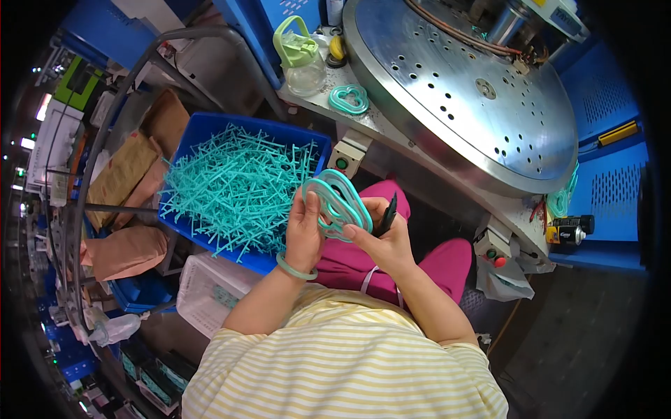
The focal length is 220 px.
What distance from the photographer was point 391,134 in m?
0.530

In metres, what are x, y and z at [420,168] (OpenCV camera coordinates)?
(0.441, -0.224, 0.919)

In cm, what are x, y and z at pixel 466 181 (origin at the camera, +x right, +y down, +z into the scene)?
(39.0, -9.7, 50.2)

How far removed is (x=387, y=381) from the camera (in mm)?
183

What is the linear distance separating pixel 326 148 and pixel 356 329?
0.600 meters

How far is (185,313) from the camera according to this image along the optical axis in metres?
0.854

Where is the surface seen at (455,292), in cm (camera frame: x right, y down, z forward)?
(34.9, 20.7, 47.8)

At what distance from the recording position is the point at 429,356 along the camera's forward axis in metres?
0.210

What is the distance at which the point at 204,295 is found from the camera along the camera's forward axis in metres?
1.025

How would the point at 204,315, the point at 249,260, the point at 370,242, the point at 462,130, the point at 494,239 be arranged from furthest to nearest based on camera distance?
1. the point at 204,315
2. the point at 249,260
3. the point at 494,239
4. the point at 462,130
5. the point at 370,242

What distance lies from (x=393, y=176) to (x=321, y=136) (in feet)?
0.931

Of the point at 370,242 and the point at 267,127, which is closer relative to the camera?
the point at 370,242

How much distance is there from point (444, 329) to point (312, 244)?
0.906 feet

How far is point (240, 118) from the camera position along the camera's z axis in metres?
0.841

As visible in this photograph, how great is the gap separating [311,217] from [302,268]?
0.081 meters

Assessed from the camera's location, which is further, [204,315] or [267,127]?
[204,315]

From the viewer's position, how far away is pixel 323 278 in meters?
0.447

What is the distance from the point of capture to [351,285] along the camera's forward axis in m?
0.412

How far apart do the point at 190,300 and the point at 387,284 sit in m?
1.047

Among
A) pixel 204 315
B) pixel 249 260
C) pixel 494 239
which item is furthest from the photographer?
pixel 204 315

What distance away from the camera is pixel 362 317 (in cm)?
29.7

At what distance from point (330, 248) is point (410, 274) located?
27.9 cm

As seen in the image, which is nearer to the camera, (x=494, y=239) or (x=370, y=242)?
(x=370, y=242)
